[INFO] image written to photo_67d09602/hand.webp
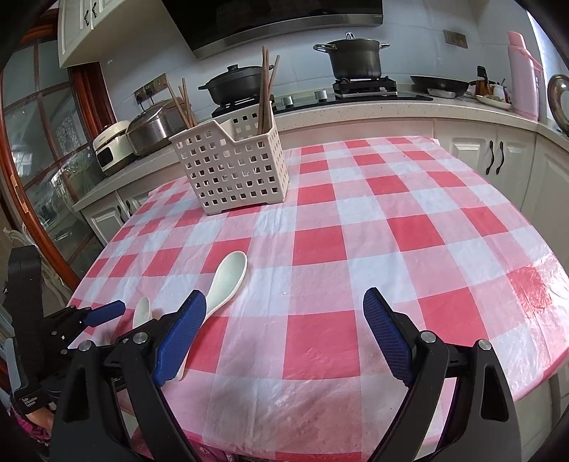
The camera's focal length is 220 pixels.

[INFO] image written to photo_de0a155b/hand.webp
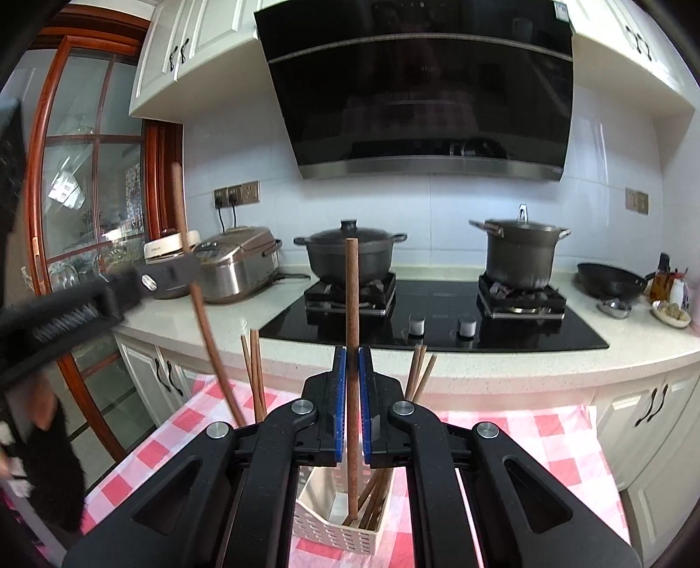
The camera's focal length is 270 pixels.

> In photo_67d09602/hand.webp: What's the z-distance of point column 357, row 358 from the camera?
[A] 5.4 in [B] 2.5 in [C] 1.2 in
A
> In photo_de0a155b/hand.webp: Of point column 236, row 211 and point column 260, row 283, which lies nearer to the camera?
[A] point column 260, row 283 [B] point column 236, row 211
A
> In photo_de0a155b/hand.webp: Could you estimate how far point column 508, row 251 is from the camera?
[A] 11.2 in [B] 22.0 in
B
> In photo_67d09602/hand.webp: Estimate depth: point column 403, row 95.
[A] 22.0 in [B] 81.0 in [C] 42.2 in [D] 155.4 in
A
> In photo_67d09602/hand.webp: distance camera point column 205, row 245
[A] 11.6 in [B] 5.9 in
A
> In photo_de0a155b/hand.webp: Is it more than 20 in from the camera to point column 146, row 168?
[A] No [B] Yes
B
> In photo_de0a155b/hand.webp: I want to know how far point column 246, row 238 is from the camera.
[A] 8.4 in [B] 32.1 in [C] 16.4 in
B
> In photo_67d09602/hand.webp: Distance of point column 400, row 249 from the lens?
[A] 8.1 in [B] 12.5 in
A
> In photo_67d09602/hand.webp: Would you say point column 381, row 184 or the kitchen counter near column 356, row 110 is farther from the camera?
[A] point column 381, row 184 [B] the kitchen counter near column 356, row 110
B
